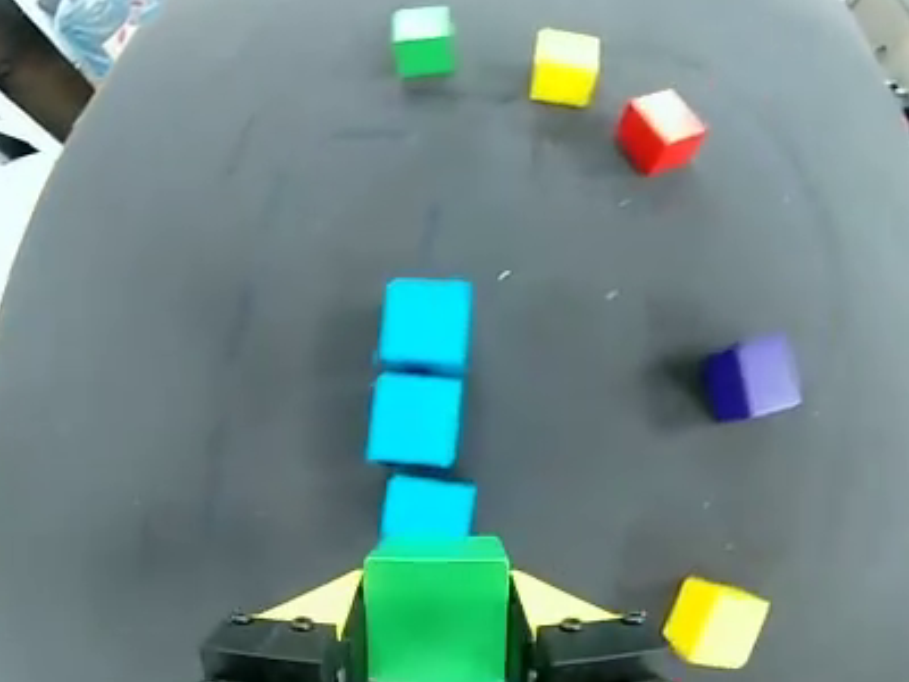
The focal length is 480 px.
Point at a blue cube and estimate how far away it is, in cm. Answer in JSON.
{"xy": [417, 408], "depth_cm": 17.2}
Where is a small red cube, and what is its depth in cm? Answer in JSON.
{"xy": [657, 130], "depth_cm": 18.2}
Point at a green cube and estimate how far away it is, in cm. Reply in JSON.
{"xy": [421, 28], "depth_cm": 20.0}
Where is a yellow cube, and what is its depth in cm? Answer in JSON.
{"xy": [714, 624], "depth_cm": 15.1}
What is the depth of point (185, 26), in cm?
25.7
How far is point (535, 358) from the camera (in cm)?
20.1
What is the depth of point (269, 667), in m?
0.06
